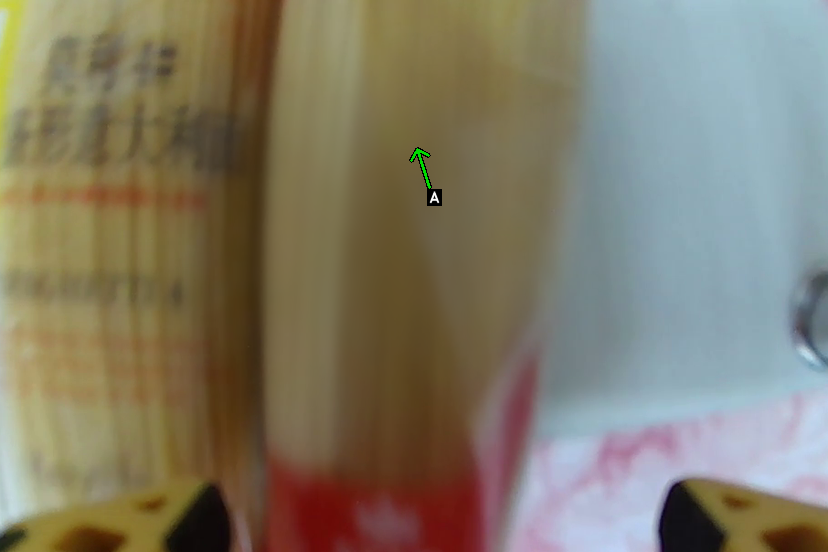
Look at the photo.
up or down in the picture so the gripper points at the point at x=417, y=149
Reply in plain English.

Should be up.

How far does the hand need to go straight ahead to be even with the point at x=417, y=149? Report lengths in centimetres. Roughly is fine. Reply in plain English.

Around 5 centimeters to go.

